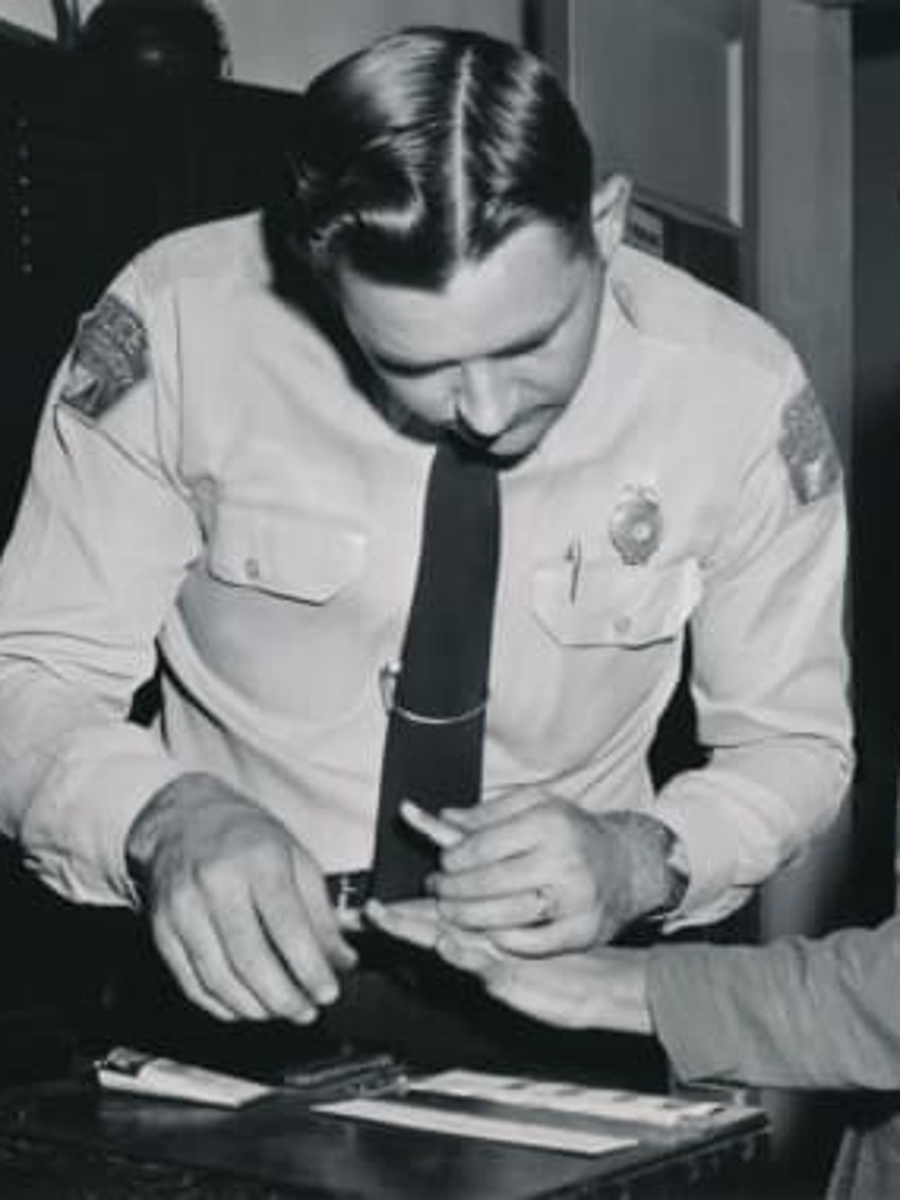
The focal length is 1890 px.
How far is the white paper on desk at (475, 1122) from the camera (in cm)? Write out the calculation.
Endpoints: (324, 1103), (627, 1148)
True span ≈ 20.8 cm
Apparent span = √((627 − 324)² + (1148 − 1103)²) = 306 px
Depth = focal length × true span / apparent span = 1890 × 20.8 / 306 = 128.5 cm
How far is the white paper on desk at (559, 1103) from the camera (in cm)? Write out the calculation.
Endpoints: (414, 1079), (741, 1121)
True span ≈ 23.6 cm
Apparent span = √((741 − 414)² + (1121 − 1079)²) = 330 px
Depth = focal length × true span / apparent span = 1890 × 23.6 / 330 = 135.2 cm
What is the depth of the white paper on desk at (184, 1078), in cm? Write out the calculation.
Endpoints: (94, 1063), (274, 1094)
True span ≈ 13.4 cm
Apparent span = √((274 − 94)² + (1094 − 1063)²) = 183 px
Depth = focal length × true span / apparent span = 1890 × 13.4 / 183 = 138.4 cm
